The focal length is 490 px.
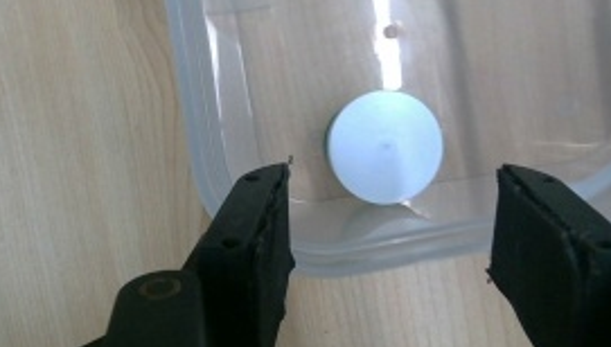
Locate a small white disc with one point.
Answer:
[384, 145]

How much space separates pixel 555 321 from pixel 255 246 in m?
0.05

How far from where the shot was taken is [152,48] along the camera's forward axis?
0.731 feet

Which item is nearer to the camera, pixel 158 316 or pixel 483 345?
pixel 158 316

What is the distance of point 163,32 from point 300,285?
0.13 metres

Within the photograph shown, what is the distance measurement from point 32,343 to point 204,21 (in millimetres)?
164

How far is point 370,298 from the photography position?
0.23 meters

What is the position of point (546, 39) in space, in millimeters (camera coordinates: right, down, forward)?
(114, -64, 222)

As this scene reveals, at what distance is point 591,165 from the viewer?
22.5 centimetres

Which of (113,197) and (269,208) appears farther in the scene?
(113,197)

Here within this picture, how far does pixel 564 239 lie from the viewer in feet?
0.23

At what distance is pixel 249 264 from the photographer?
2.86 inches

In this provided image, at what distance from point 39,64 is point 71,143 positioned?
0.04 metres

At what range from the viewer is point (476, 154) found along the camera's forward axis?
225mm

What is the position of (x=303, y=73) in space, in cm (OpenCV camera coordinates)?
(-0.1, -4.5, 22.3)

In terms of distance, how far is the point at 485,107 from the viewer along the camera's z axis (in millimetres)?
224

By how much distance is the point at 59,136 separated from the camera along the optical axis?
0.740ft

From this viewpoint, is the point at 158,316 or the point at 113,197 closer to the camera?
the point at 158,316
